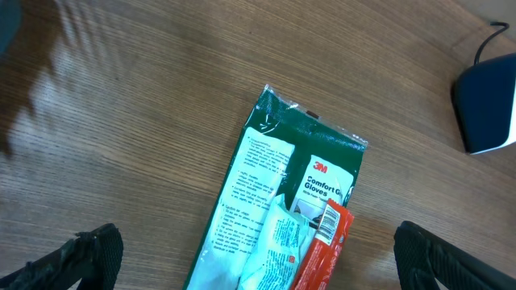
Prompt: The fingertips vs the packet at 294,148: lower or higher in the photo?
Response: Lower.

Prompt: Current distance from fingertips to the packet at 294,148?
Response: Approximately 17.5 centimeters.

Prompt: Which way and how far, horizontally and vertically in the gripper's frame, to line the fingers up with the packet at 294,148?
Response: 3.6 centimeters right and 4.6 centimeters down.

